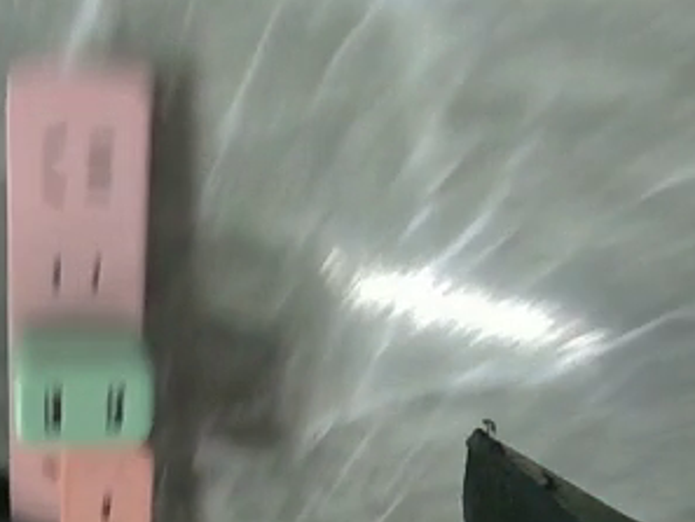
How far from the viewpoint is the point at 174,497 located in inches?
13.83

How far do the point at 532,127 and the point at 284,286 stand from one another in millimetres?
95

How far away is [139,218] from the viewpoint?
0.983ft

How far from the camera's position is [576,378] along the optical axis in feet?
0.867

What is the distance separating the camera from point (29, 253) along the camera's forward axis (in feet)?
0.957

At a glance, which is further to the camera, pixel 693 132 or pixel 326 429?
pixel 326 429

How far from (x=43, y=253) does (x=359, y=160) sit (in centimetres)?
10.7

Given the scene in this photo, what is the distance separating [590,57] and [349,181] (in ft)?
0.252

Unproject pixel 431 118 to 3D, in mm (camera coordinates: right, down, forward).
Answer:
(23, -40, 268)

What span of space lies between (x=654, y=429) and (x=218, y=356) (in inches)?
5.71

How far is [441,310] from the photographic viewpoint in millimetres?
279

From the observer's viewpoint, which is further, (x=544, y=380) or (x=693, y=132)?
(x=544, y=380)

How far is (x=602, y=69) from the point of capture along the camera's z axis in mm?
244

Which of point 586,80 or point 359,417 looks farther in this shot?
point 359,417

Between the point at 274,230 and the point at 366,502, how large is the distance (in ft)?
0.315

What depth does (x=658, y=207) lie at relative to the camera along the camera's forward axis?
0.245 m

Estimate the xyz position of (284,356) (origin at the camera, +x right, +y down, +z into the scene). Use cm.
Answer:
(-2.2, 3.3, 31.0)

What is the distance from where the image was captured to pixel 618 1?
0.783 ft

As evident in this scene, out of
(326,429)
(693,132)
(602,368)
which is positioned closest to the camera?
(693,132)

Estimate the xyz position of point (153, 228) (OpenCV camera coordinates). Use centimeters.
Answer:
(-7.0, -1.2, 32.6)

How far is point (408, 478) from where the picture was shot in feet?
0.978

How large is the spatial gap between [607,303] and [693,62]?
6.3 centimetres

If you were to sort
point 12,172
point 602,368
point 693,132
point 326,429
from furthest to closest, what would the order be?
point 326,429
point 12,172
point 602,368
point 693,132
